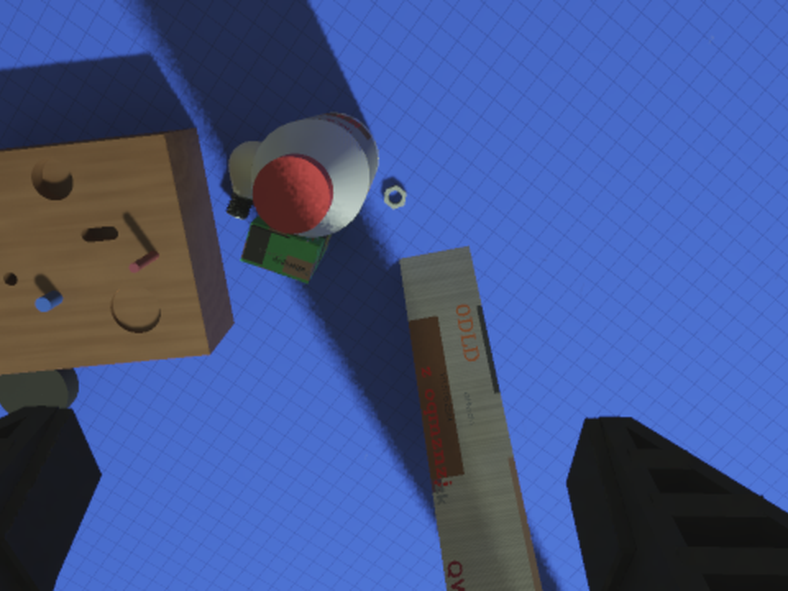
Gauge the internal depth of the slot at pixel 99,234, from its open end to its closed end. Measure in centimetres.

1 centimetre

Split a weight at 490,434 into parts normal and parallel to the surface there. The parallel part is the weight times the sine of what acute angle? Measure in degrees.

48 deg

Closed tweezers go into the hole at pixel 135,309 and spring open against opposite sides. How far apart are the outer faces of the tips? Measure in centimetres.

3 centimetres

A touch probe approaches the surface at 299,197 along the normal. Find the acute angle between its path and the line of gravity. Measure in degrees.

0 deg

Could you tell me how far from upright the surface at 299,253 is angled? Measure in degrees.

90 deg

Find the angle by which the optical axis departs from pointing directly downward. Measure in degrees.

17 deg

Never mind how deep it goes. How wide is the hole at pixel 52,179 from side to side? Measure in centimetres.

2 centimetres

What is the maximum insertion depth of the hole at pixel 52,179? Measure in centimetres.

1 centimetre

